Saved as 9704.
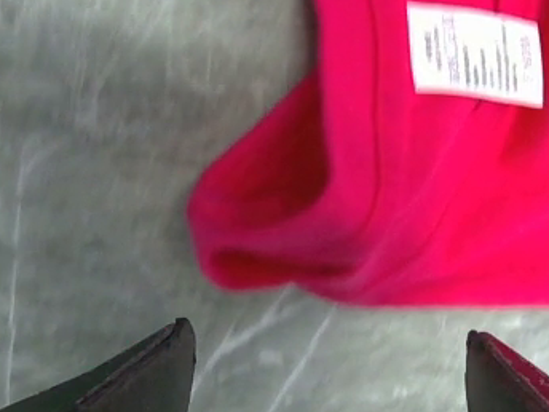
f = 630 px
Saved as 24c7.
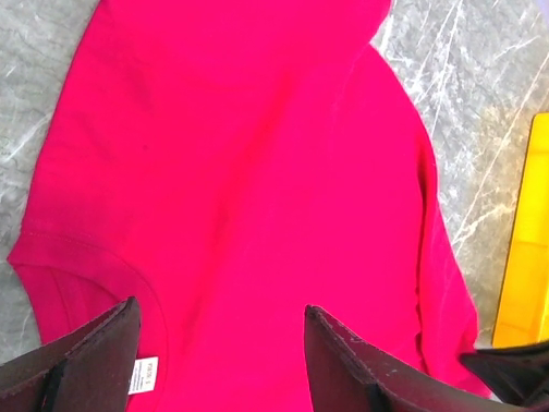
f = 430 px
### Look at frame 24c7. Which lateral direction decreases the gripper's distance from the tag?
left

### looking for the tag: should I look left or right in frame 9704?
right

